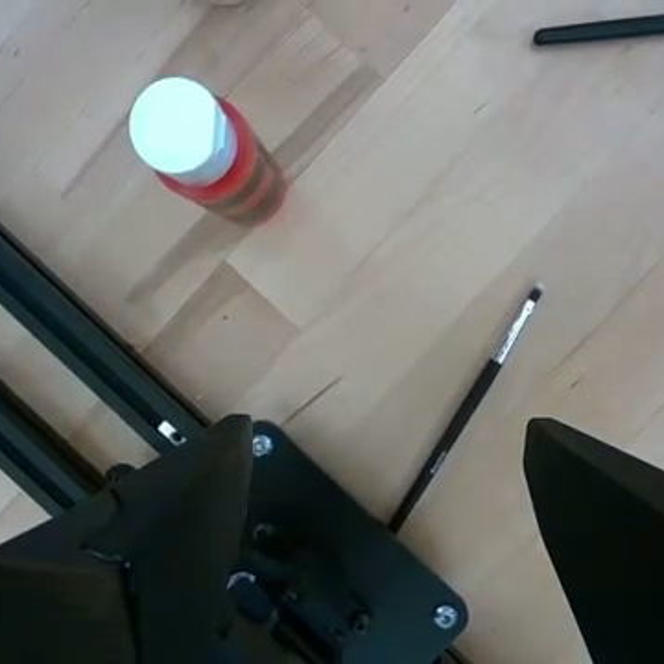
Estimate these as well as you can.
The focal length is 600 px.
**Should the operator aim the camera further right or left to push the red pot at pixel x=205, y=150 out of the frame sooner?**
right

**Suppose the image is mirrored so that its left and right trade places. Is the red pot at pixel x=205, y=150 then on the right or left side?**
right

